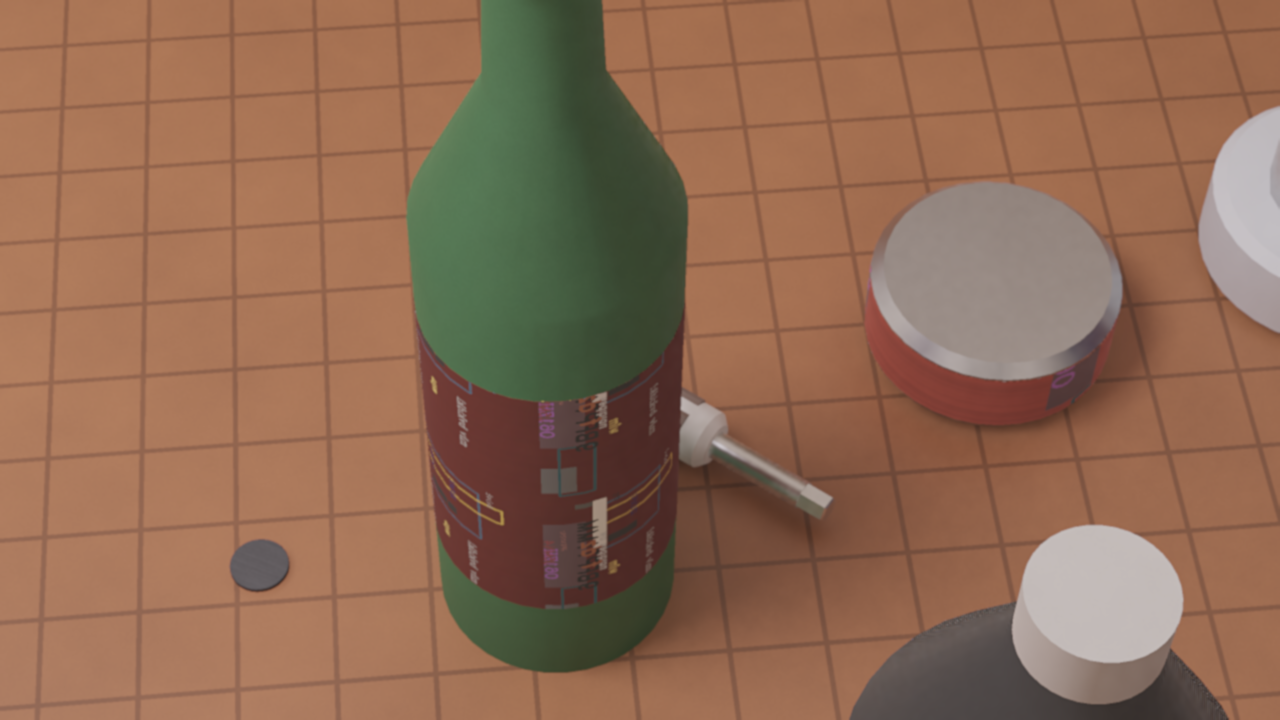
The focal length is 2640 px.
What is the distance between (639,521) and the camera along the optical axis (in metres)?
0.785

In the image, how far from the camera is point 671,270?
703mm

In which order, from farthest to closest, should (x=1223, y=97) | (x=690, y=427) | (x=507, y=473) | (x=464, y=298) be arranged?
(x=1223, y=97) > (x=690, y=427) > (x=507, y=473) > (x=464, y=298)

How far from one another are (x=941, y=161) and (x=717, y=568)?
0.636ft

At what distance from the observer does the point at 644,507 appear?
0.782 m

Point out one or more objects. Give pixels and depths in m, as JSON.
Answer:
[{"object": "coin", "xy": [259, 565], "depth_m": 0.859}]

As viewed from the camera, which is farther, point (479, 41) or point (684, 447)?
point (479, 41)

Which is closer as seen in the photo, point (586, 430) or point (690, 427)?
point (586, 430)

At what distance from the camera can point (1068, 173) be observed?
3.159 ft

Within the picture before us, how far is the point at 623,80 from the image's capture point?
0.987m

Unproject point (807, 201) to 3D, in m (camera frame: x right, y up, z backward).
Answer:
(0.060, 0.057, -0.954)

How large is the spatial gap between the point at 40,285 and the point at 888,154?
12.12 inches

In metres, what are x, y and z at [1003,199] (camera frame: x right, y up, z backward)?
(0.125, 0.055, -0.910)

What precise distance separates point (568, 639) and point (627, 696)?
2.9 cm

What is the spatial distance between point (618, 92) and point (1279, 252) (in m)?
0.315

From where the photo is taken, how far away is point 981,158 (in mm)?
967

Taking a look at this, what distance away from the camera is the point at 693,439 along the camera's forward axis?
0.870m

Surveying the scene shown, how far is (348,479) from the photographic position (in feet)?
2.892
